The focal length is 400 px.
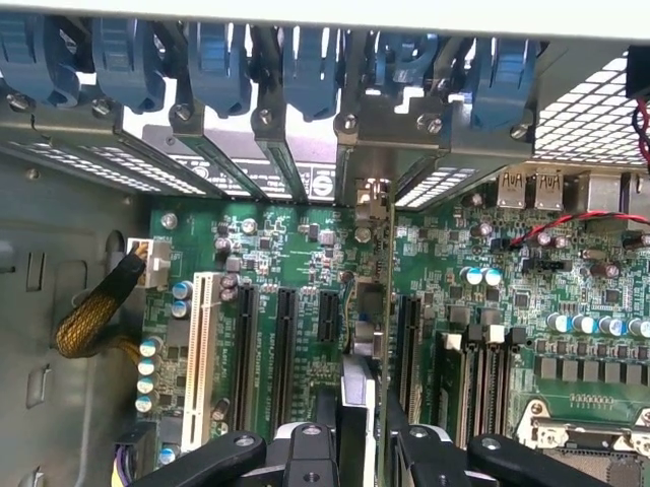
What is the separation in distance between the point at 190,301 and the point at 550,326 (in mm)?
183

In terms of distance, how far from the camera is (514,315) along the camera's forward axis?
20.2cm

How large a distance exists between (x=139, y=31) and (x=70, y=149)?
5.2 cm

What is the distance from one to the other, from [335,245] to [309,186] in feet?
0.108

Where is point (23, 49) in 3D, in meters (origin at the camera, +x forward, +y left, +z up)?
(0.082, 0.062, 0.041)

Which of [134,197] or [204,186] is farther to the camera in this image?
[134,197]

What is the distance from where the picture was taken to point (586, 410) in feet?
0.655

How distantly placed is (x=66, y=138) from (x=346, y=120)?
0.073 metres

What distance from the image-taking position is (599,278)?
0.663 ft

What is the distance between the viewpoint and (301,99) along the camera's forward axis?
0.285 feet

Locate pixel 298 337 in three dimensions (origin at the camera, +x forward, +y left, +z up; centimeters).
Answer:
(20.4, 1.3, -4.5)

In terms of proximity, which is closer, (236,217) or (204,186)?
(204,186)

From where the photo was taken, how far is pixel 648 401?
0.199 m

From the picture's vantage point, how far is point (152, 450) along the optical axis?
197 mm

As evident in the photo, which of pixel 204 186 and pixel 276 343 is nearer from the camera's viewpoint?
pixel 204 186

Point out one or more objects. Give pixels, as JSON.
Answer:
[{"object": "gpu", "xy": [383, 304]}]

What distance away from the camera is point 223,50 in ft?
0.267

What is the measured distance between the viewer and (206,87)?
85mm
